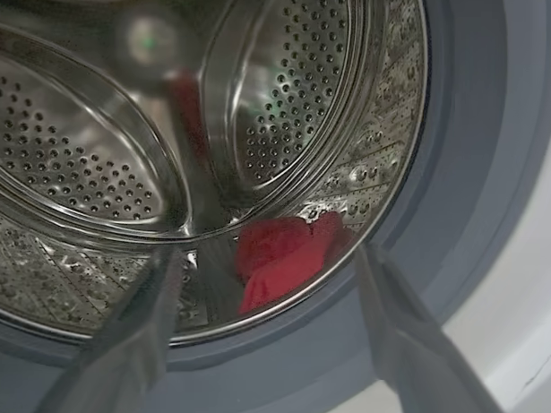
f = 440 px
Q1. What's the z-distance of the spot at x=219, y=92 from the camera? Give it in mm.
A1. 551 mm.

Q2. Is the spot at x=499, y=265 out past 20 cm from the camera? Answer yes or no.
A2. Yes.

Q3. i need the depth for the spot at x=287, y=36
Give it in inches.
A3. 21.6 in.

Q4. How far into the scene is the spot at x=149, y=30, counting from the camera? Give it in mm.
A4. 494 mm.

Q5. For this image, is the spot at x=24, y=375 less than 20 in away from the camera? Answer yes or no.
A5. Yes.

